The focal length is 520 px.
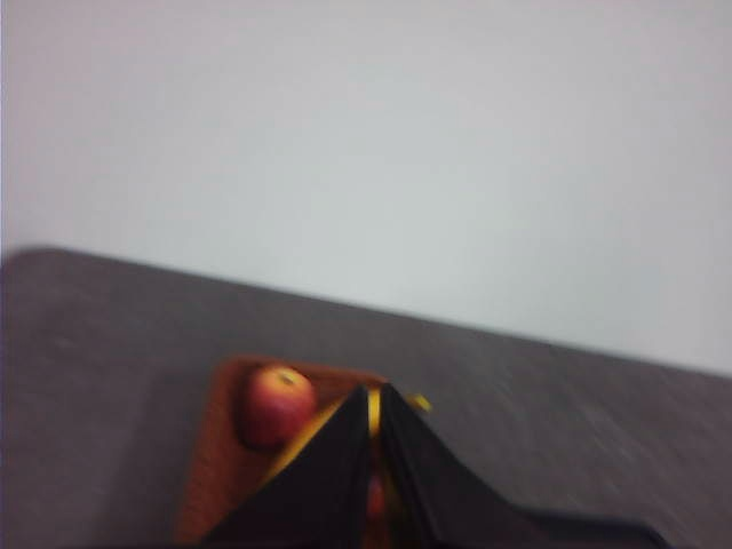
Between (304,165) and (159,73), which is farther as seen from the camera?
(304,165)

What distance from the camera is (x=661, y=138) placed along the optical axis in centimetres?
78.0

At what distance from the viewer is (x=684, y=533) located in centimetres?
59.3

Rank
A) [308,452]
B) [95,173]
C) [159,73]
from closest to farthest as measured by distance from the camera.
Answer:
[308,452] < [159,73] < [95,173]

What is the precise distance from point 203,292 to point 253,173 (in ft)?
0.608

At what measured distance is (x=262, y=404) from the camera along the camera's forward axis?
1.555 feet

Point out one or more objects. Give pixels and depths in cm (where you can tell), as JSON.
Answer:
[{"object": "round red apple", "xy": [275, 404], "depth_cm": 47.5}, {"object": "woven brown wicker basket", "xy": [211, 456], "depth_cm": 42.2}, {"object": "yellow banana", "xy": [299, 447]}]

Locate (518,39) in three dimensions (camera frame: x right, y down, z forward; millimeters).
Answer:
(189, -309, 685)

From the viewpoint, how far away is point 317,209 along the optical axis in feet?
2.478

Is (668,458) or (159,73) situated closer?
(159,73)

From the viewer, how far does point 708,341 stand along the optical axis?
3.283 feet

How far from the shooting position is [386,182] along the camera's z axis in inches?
29.49

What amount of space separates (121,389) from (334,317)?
32.8 centimetres

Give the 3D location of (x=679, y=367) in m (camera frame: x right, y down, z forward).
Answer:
(0.589, 0.179, 1.009)

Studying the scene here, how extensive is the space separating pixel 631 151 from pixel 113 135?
28.66 inches

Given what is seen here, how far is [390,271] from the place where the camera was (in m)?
0.827

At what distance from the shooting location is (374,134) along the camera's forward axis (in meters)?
0.714

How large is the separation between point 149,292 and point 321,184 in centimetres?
27.8
